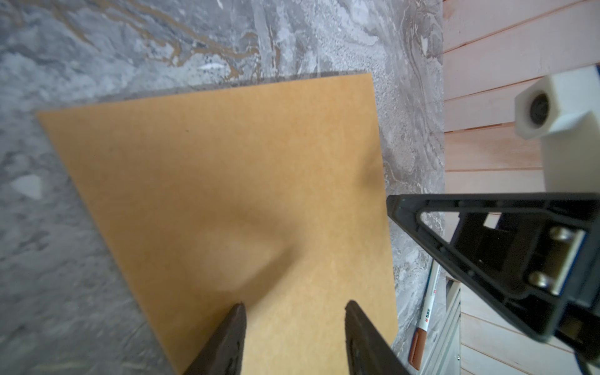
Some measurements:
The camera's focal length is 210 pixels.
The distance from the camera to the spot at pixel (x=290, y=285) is 11 cm.
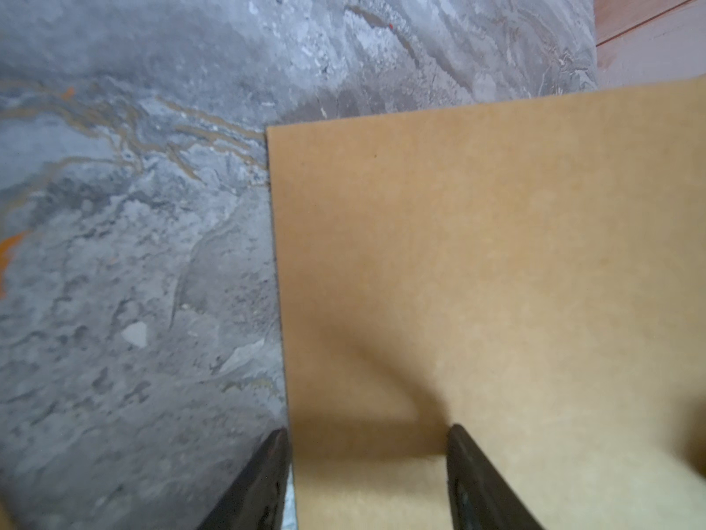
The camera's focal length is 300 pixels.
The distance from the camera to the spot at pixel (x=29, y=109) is 7 cm.
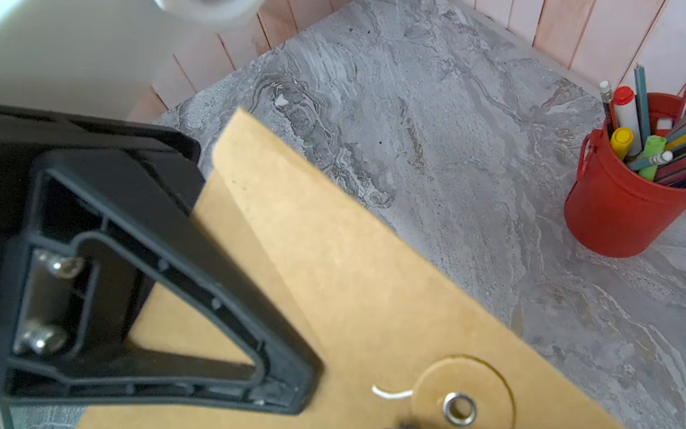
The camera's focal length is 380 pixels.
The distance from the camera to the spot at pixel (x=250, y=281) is 11 cm.
